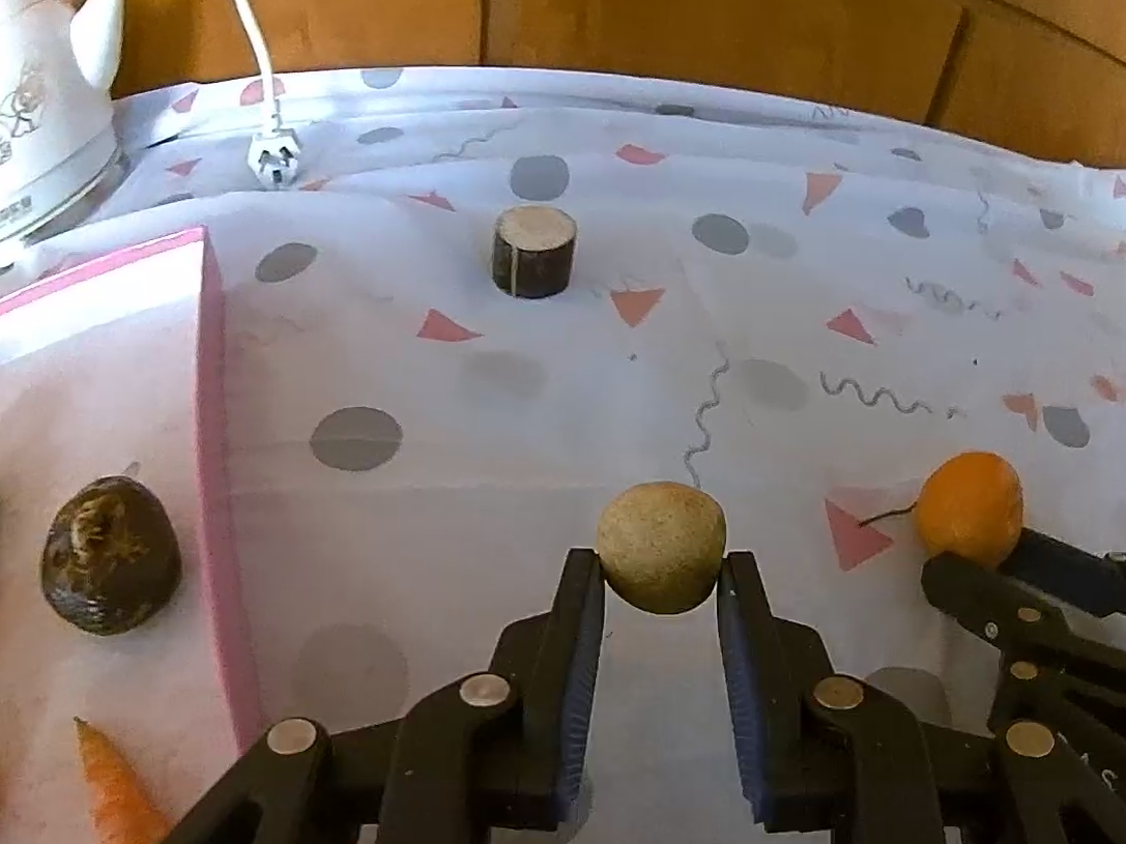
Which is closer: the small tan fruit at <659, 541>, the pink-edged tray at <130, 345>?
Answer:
small tan fruit
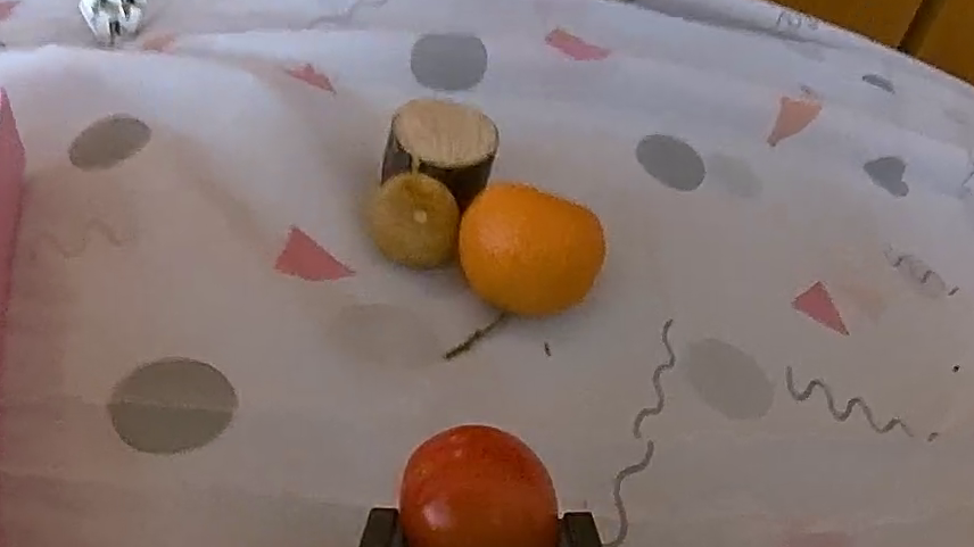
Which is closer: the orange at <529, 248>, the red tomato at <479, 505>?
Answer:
red tomato
